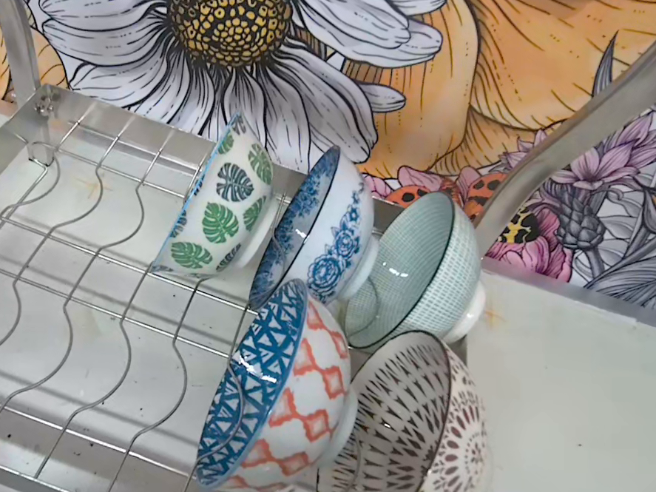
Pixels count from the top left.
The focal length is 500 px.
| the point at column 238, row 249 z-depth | 0.33 meters |
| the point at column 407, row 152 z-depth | 0.50 meters |
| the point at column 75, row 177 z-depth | 0.43 meters |
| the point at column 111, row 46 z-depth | 0.46 meters |
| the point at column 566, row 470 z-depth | 0.39 meters |
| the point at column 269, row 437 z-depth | 0.21 meters |
